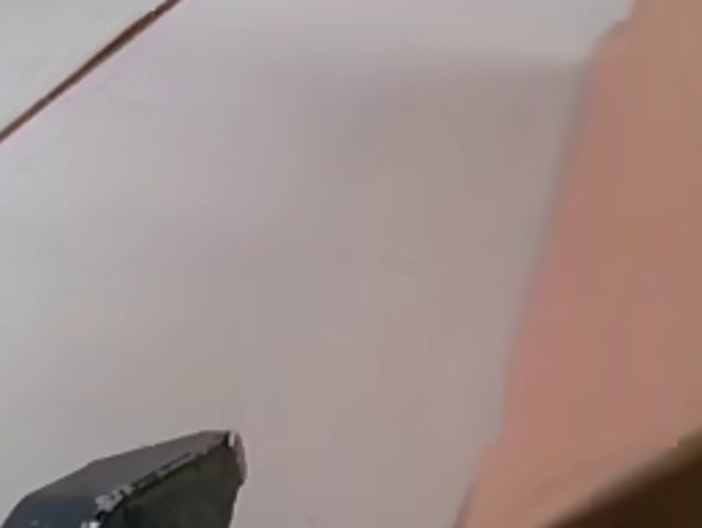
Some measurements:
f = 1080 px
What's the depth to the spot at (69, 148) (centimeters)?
25.1 centimeters.

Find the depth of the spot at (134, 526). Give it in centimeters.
7.7 centimeters.

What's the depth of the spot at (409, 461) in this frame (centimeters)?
18.9 centimeters.

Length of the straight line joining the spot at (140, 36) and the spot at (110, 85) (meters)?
0.022 meters.

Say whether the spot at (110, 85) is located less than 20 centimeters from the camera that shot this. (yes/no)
No.

